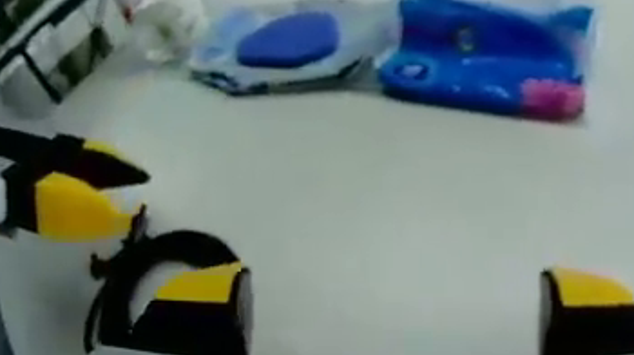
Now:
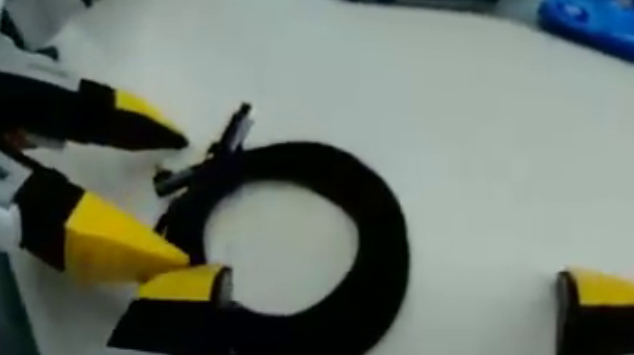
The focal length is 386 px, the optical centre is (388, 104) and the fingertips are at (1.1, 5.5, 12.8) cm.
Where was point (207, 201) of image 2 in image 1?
[127, 285]
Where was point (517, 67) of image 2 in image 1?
[356, 139]
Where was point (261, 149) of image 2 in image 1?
[161, 236]
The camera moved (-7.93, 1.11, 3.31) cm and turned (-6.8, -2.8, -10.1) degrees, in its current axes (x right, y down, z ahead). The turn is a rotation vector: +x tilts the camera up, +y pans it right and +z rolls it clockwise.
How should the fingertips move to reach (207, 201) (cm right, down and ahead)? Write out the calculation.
Match in image 1: (127, 285)
Lens distortion: too large to triangulate
Estimated depth: about 15.6 cm
Right of the camera: about -8.1 cm
Down from the camera: about 4.4 cm
Offset = (right, down, depth) - fingertips = (-8.1, 4.4, 15.6) - (1.1, 5.5, 12.8) = (-9.2, -1.1, 2.8) cm
Between the fingers? no
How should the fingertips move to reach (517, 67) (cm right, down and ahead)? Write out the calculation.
Match in image 1: (356, 139)
Lens distortion: small
Without the rotation = (356, 139) rotated by (6.8, 2.8, 10.1) degrees = (373, 89)
Parallax in x = 373 - 517 = -144 px
Pixels from centre = 373 - 388 = -15 px
Depth = (focal length * move right - pixels from centre * move ahead) / parallax = (386 * (-7.93) - (-15) * 3.31) / (-144) = (-3060.98 - (-49.65)) / (-144) = -3011.33 / (-144) = 20.9 cm
Right of the camera: about 7.3 cm
Down from the camera: about -2.0 cm
Offset = (right, down, depth) - fingertips = (7.3, -2.0, 20.9) - (1.1, 5.5, 12.8) = (6.2, -7.5, 8.1) cm
Between the fingers? no
